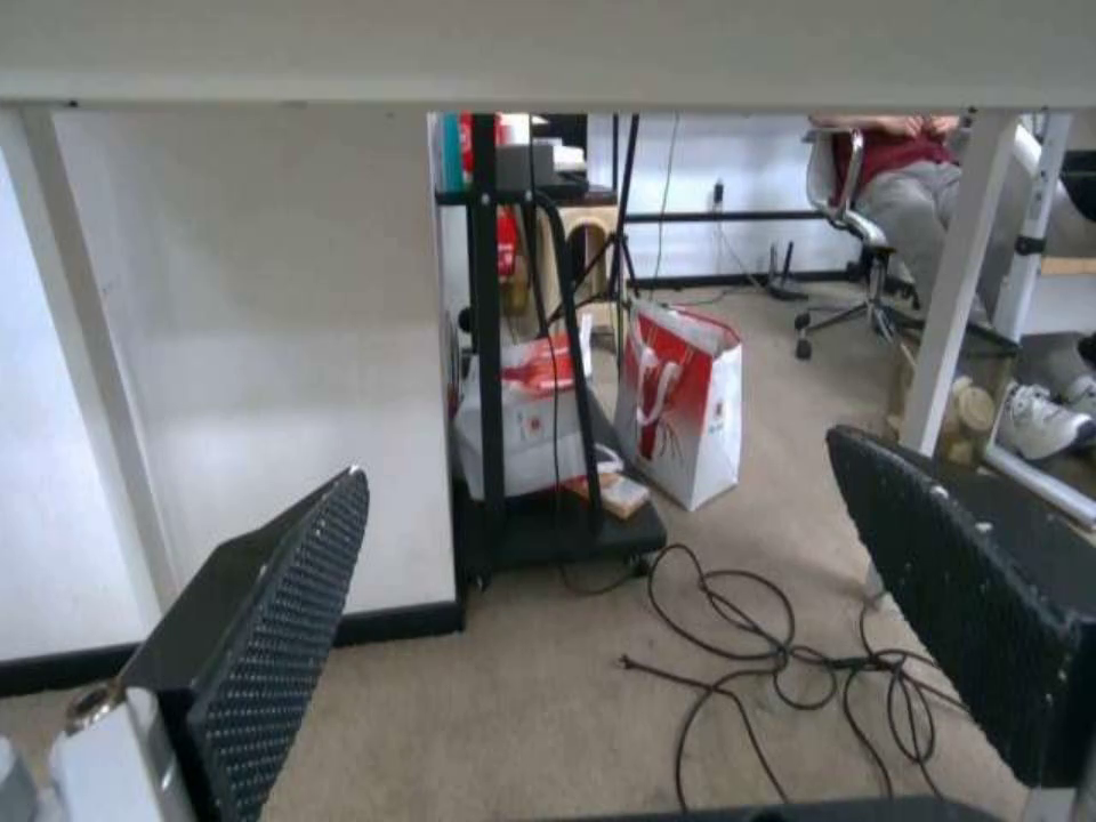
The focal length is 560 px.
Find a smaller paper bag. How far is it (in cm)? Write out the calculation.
Location: (684, 412)
Endpoints: (617, 400), (742, 413)
Size in pixels = √((742 - 617)² + (413 - 400)²) = 126 px
Real size ≈ 30.9 cm
Depth = focal length × real size / size in pixels = 560 × 30.9 / 126 = 137.3 cm
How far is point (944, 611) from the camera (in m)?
0.083
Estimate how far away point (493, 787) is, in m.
0.758
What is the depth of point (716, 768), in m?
0.781
